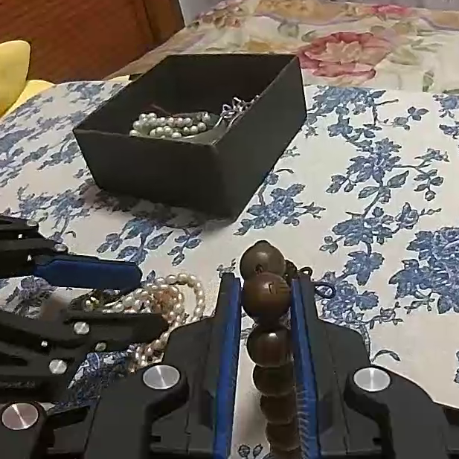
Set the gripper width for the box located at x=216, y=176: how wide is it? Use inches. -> 6.3in
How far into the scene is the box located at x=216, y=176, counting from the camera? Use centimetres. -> 27.1cm
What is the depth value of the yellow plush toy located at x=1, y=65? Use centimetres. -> 68.3cm
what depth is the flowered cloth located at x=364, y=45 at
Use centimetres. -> 116.9cm
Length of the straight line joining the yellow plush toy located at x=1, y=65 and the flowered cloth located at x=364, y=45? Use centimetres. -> 88.5cm
